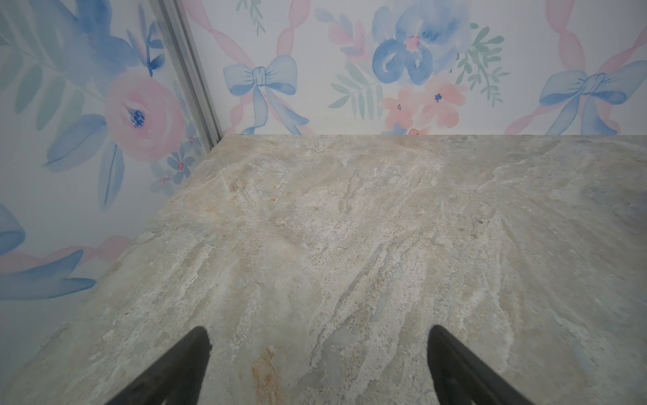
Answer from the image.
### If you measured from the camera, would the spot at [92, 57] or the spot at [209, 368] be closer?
the spot at [209, 368]

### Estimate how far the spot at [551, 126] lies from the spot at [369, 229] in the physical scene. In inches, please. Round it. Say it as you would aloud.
seventeen inches

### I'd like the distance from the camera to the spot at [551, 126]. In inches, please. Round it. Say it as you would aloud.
sixteen inches

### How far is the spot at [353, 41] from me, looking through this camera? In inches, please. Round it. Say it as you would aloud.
fifteen inches

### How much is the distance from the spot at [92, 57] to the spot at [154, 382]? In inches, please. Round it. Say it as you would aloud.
fifteen inches

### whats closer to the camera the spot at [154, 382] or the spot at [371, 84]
the spot at [154, 382]

